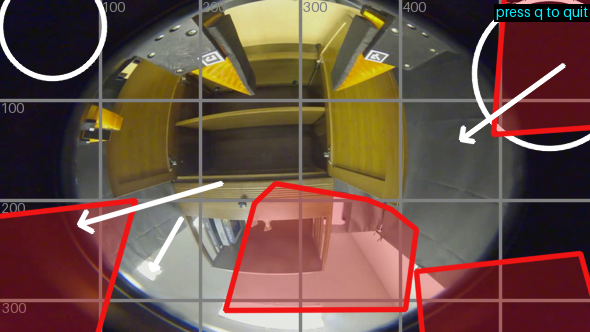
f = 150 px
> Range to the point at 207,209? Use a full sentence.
Looking through the camera, the point at 207,209 is about 396 millimetres away.
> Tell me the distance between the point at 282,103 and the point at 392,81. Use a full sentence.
The estimated distance from the point at 392,81 to the point at 282,103 is 626 millimetres.
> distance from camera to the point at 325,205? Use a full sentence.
In camera coordinates, the point at 325,205 has a depth of 430 millimetres.
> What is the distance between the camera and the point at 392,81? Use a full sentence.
The point at 392,81 appears at a camera distance of 145 millimetres.
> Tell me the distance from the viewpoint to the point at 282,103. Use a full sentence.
The point at 282,103 is at a depth of 696 millimetres.
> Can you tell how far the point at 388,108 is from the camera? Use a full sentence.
From where the picture was taken, the point at 388,108 is about 172 millimetres away.
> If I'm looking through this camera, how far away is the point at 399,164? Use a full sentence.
The range from the camera to the point at 399,164 is 166 millimetres.
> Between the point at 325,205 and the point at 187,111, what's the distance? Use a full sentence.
The direct distance between the point at 325,205 and the point at 187,111 works out to 648 millimetres.
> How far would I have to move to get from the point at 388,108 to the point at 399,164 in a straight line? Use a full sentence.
The Euclidean distance from the point at 388,108 to the point at 399,164 measures 95 millimetres.
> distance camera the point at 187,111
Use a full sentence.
The estimated depth of the point at 187,111 from the camera is 437 millimetres.
